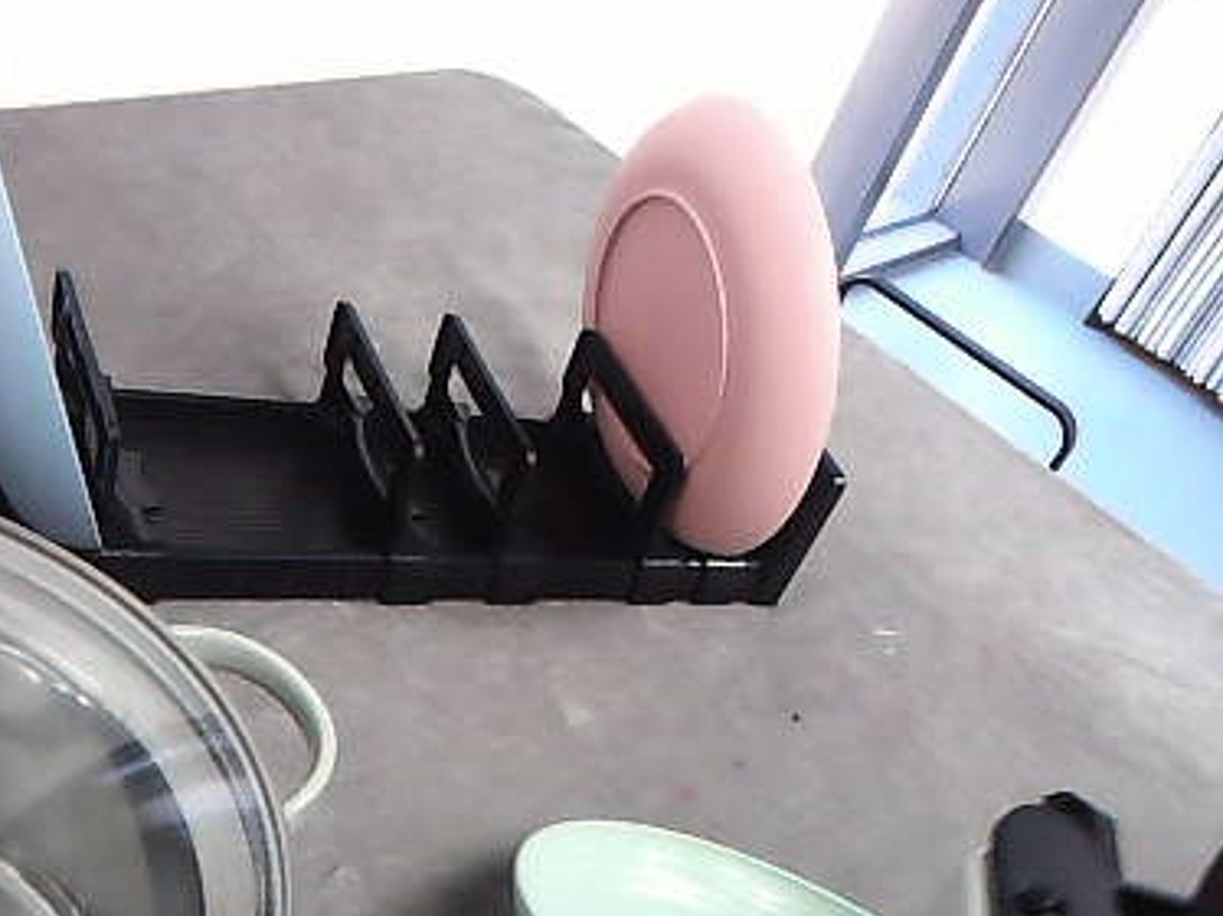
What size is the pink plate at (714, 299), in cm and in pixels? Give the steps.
Real size ≈ 17.4 cm
Opposite edges: (649, 130), (800, 496)
Size in pixels = sqrt((800 - 649)^2 + (496 - 130)^2) = 396 px
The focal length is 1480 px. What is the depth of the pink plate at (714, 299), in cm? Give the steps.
Distance from the camera = focal length * real size / size in pixels = 1480 * 17.4 / 396 = 65.0 cm
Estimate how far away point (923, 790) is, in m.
0.678
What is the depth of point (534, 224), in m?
0.964
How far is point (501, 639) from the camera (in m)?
0.650
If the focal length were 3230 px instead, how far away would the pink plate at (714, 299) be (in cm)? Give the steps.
Distance from the camera = focal length * real size / size in pixels = 3230 * 17.4 / 396 = 141.9 cm
